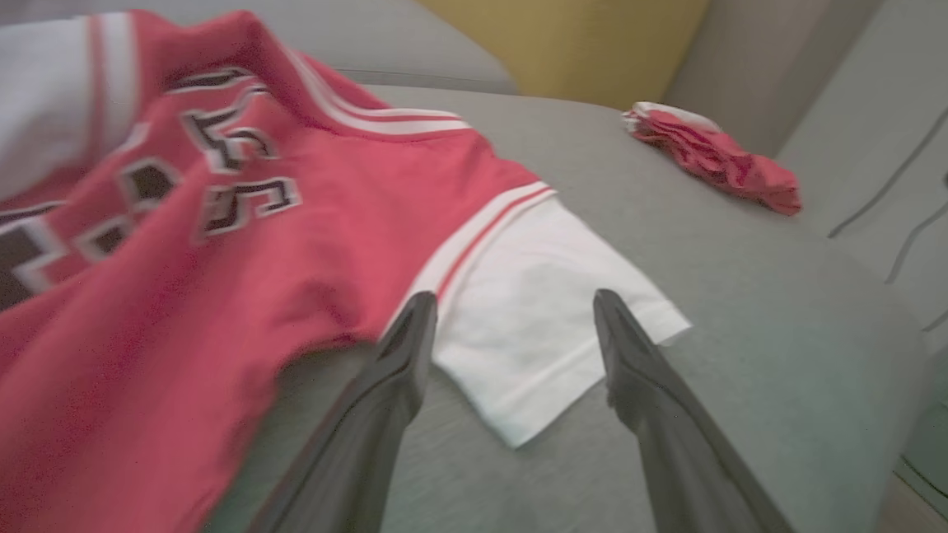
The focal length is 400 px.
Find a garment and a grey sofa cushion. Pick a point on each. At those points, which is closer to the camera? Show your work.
Garment: pixel (742, 173), depth ≈ 37.7 cm
Grey sofa cushion: pixel (325, 4), depth ≈ 54.4 cm
Comparison: 37.7 < 54.4
Closer: garment
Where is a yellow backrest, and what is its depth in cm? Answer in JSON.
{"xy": [585, 21], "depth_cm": 62.5}
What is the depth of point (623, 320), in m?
0.093
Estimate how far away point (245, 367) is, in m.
0.104
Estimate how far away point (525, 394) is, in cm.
15.5
